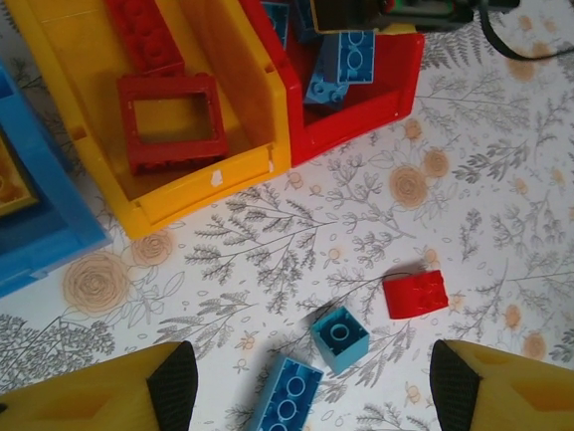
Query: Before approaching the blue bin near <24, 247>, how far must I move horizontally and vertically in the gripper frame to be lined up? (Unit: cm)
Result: The in-plane displacement from the gripper axis to the blue bin near <24, 247> amounts to 14.7 centimetres to the left and 2.8 centimetres down.
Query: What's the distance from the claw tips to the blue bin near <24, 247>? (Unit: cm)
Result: Roughly 18.1 centimetres.
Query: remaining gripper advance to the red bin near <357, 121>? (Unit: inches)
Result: Approximately 9.1 inches.
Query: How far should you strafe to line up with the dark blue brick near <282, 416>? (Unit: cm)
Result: Best guess: 1.8 centimetres to the left.
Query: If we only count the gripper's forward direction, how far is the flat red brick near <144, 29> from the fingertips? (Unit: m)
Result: Looks like 0.231 metres.
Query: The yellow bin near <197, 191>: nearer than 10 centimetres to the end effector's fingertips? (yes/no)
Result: No.
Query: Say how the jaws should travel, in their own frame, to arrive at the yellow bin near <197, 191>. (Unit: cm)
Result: The TCP reaches the yellow bin near <197, 191> after a tool-frame translation of 7.2 centimetres to the left, 2.2 centimetres down and 16.2 centimetres forward.
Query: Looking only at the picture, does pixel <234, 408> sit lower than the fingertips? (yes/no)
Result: Yes.
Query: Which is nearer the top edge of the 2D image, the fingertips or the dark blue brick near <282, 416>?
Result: The fingertips are closer to the top edge than the dark blue brick near <282, 416>.
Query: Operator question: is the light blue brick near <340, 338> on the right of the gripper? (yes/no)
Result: Yes.
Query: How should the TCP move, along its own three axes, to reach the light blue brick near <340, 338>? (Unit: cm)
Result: Move 2.3 centimetres to the right, 13.1 centimetres down and 14.6 centimetres forward.
